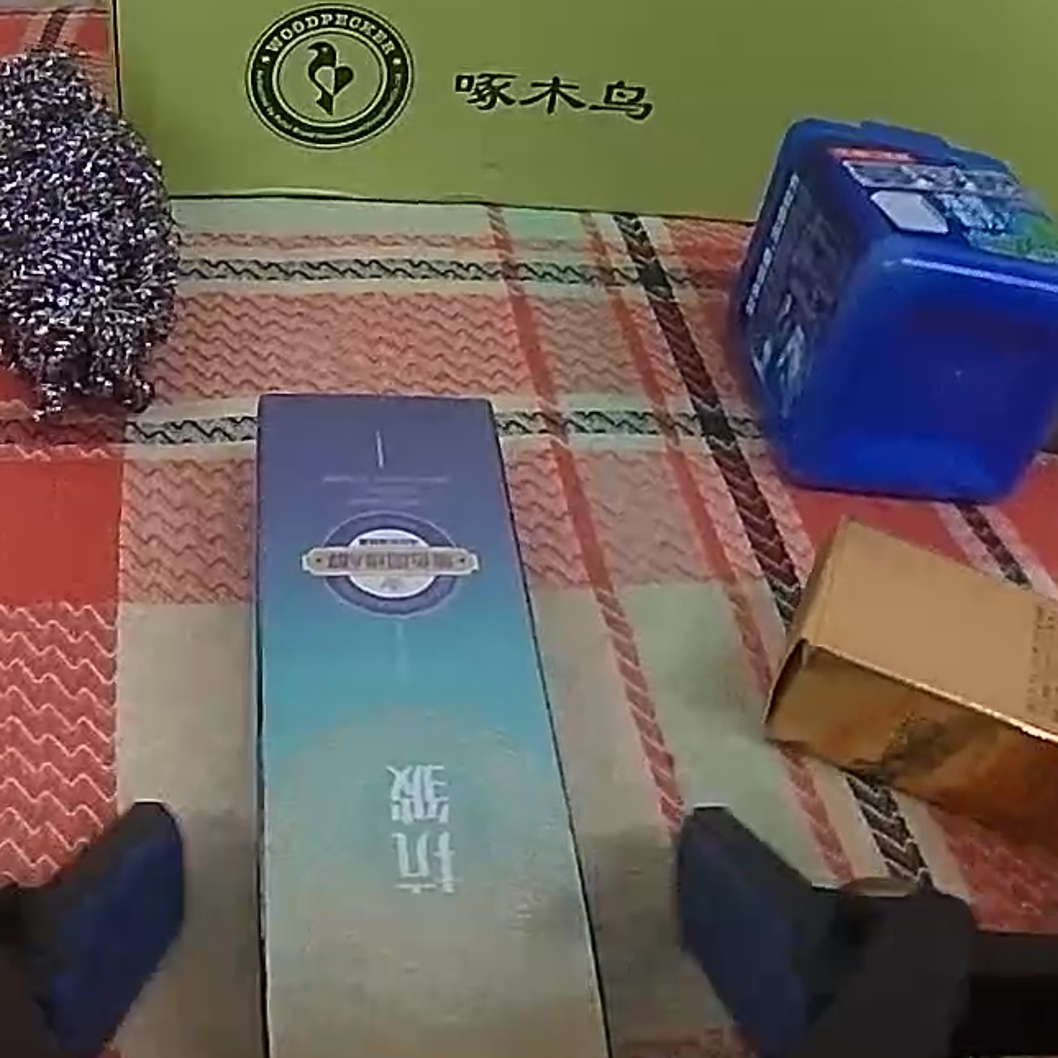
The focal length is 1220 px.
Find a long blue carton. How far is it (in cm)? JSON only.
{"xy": [430, 975], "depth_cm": 12.5}
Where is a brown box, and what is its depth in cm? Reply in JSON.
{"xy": [978, 694], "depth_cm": 16.2}
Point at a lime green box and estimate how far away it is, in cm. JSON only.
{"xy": [612, 20], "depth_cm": 24.7}
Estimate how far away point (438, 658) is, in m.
0.154
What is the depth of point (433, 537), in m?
0.169
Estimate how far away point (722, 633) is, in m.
0.197
